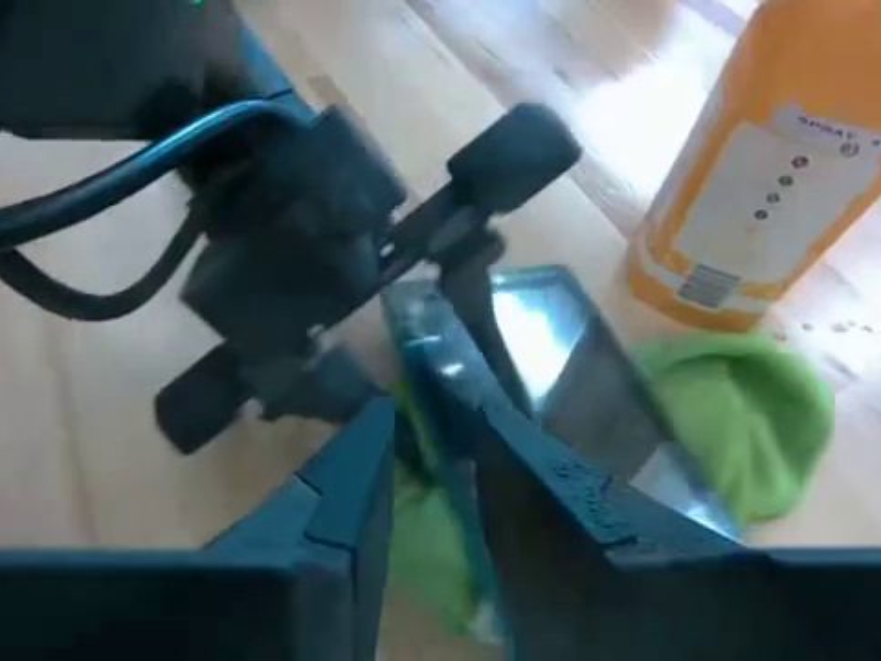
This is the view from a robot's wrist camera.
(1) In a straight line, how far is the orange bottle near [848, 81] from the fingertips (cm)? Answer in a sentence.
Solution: The separation between the fingertips and the orange bottle near [848, 81] measures 19.6 cm.
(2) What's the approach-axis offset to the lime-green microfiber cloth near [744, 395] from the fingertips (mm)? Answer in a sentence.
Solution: The axial distance from the jaws to the lime-green microfiber cloth near [744, 395] is 153 mm.
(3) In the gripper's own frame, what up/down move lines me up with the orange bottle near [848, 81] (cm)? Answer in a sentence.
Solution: The up/down offset of the orange bottle near [848, 81] from the tool axis, in the tool frame, is 6.4 cm up.
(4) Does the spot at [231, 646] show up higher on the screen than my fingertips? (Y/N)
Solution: N.
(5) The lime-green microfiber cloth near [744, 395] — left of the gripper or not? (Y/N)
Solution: N
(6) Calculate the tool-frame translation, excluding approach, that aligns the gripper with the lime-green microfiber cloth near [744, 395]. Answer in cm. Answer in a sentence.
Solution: The in-plane displacement from the gripper axis to the lime-green microfiber cloth near [744, 395] amounts to 15.3 cm right and 7.0 cm down.
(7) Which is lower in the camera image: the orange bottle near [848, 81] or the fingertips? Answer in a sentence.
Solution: In the camera image, the fingertips appear lower than the orange bottle near [848, 81].
